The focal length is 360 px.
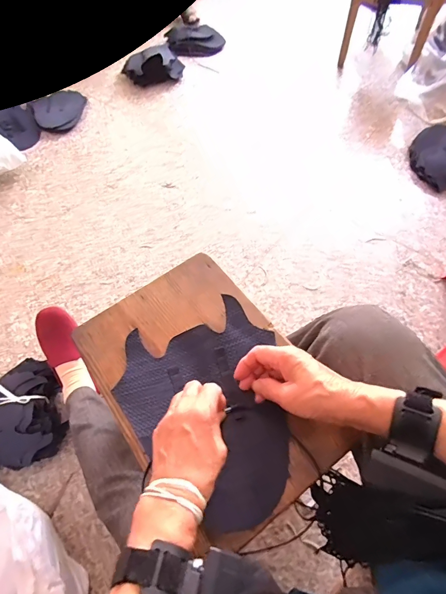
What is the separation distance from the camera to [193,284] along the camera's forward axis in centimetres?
51.8

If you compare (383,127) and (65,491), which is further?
(383,127)

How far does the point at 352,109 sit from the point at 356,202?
482mm

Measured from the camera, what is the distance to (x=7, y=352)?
0.926 meters

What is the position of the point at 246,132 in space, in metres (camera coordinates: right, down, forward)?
(0.092, -0.645, 1.407)

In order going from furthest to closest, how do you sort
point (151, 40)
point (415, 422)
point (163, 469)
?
point (151, 40), point (163, 469), point (415, 422)

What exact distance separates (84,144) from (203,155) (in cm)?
46.7

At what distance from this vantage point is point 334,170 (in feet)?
4.068

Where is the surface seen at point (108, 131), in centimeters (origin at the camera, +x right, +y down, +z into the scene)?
(-43.9, -63.5, 137.6)

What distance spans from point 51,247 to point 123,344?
2.499 ft

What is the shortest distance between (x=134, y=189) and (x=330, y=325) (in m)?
0.965

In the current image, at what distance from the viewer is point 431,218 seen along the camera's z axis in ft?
3.539

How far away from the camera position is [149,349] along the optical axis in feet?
1.551

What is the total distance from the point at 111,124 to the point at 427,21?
123.0cm

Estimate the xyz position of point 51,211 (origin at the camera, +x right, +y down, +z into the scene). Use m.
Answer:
(-0.561, -0.280, 1.175)

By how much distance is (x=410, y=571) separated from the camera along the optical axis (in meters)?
0.312

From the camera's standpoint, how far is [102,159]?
1284 mm

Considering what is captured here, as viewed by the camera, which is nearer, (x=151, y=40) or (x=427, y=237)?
(x=427, y=237)

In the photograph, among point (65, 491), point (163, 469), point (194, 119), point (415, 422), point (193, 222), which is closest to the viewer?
point (415, 422)

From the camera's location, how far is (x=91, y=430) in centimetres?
65.6

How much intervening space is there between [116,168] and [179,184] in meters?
0.244

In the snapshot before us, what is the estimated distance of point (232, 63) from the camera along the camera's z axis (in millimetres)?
1577

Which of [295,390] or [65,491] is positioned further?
[65,491]
